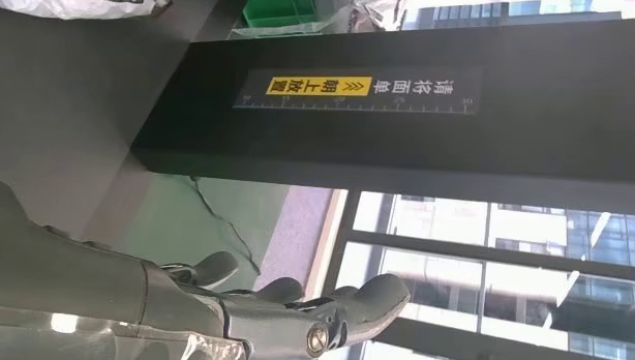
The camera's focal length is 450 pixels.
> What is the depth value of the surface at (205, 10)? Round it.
46 centimeters
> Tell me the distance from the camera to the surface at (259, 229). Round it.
67 centimeters
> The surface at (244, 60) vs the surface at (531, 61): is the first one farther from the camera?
yes
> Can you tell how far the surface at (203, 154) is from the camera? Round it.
35 centimeters
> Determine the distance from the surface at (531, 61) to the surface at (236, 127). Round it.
22 centimeters
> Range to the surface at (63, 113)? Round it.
31 centimeters
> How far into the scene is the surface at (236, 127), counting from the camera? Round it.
35 centimeters
